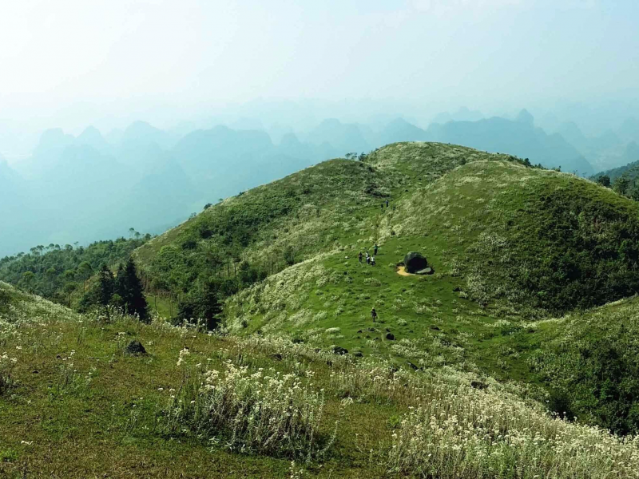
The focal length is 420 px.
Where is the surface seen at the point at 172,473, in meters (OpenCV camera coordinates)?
(-3.86, 6.12, 10.96)

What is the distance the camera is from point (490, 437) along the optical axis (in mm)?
15293

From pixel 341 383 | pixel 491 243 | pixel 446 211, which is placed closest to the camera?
pixel 341 383

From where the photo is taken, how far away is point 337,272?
6154cm

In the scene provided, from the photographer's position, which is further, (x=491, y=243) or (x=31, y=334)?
(x=491, y=243)

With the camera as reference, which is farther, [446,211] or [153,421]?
[446,211]

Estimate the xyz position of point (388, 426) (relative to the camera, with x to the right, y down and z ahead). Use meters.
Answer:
(2.69, 7.31, 16.44)

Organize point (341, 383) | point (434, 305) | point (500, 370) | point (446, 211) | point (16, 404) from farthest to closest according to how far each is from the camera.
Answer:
1. point (446, 211)
2. point (434, 305)
3. point (500, 370)
4. point (341, 383)
5. point (16, 404)

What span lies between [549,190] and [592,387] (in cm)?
4366

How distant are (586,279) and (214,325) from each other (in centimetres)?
5021

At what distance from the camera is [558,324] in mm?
42983

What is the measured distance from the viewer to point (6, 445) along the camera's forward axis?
36.2 feet

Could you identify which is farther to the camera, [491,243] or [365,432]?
[491,243]

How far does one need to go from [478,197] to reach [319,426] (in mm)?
68113

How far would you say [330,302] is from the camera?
52.7m

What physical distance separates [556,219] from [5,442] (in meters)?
67.6

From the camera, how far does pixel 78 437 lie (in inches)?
471

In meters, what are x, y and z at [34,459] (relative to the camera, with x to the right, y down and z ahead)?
(-7.25, 5.60, 10.60)

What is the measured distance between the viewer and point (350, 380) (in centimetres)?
2079

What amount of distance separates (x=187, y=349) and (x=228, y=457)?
34.3 ft

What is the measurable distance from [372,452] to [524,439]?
4.85 metres

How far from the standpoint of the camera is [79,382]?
608 inches

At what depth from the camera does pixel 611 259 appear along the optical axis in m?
55.7
